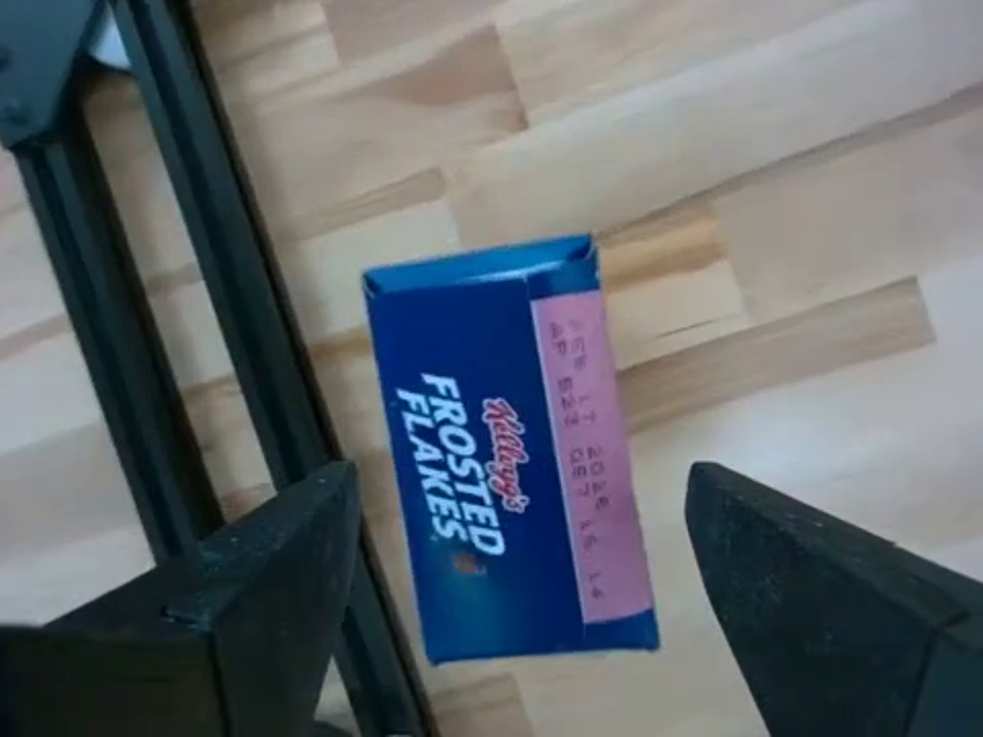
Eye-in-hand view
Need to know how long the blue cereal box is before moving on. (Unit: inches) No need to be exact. About 3 in, I think.
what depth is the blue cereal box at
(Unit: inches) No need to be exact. Estimated at 4 in.
